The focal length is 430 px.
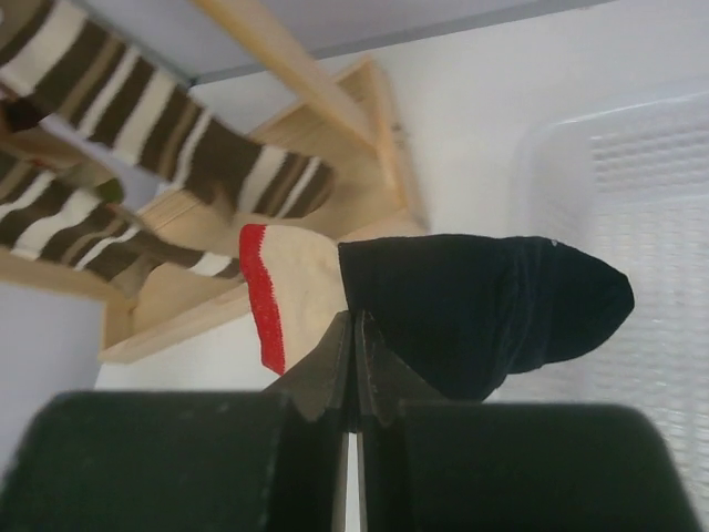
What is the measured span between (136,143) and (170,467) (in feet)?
1.09

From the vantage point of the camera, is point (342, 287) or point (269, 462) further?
point (342, 287)

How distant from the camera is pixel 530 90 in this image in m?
0.46

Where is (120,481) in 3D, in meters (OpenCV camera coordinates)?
(-0.017, 0.015, 0.031)

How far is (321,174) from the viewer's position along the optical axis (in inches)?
16.98

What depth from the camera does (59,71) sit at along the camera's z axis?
26.6 cm

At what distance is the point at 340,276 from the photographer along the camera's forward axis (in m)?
0.15

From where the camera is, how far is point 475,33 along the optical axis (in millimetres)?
511

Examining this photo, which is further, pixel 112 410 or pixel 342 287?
pixel 342 287

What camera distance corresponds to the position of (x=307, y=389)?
0.266 feet

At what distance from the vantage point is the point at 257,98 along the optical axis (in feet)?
2.44

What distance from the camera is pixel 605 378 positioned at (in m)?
0.35

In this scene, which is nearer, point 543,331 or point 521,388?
point 543,331

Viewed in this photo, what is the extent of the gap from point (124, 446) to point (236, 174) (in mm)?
372

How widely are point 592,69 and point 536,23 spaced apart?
0.302 ft

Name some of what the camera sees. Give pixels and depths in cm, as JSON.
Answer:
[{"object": "dark navy sock", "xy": [487, 296], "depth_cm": 16.3}]

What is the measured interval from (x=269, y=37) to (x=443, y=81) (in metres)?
0.26

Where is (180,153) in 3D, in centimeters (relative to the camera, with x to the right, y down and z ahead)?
(-13.7, -9.2, 33.6)
